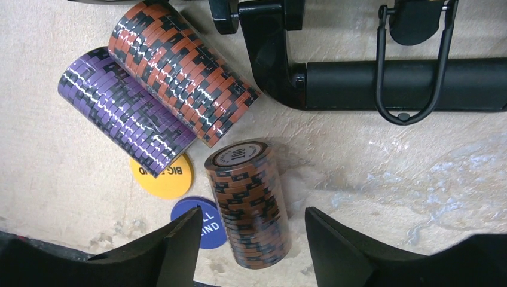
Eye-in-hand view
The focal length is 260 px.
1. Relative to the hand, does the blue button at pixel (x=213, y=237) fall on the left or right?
Left, judging by the image.
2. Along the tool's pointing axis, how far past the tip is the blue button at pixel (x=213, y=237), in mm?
Something like 18 mm.
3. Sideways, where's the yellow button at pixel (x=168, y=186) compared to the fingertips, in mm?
63 mm left, approximately.
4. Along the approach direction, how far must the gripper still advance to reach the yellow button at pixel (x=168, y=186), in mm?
Something like 38 mm.
